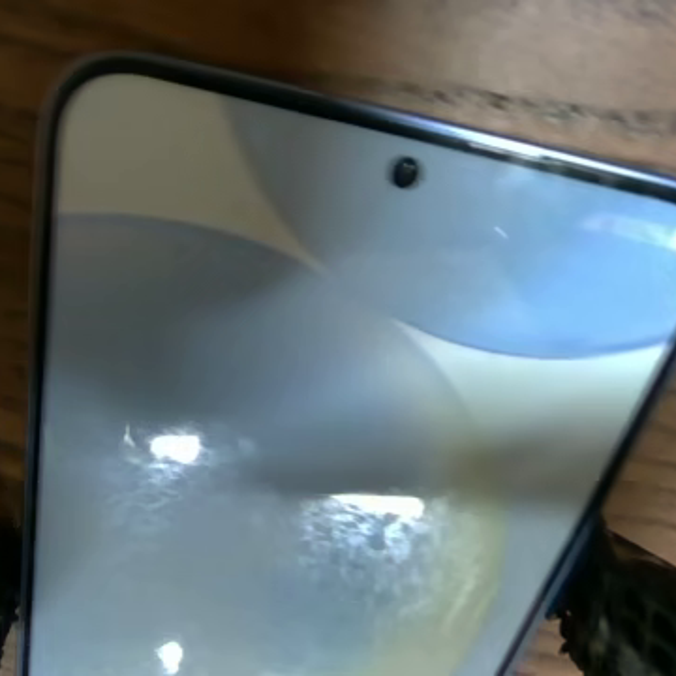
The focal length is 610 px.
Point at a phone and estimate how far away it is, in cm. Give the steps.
Position in the image: (370, 297)
Endpoints: (34, 363), (660, 387)
Apparent size = √((660 - 34)² + (387 - 363)²) = 626 px
Physical size ≈ 7.8 cm
Distance = focal length · physical size / apparent size = 610 · 7.8 / 626 = 7.6 cm
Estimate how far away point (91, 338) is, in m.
0.07
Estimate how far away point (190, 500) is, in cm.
8.0
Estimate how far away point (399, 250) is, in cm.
6.8
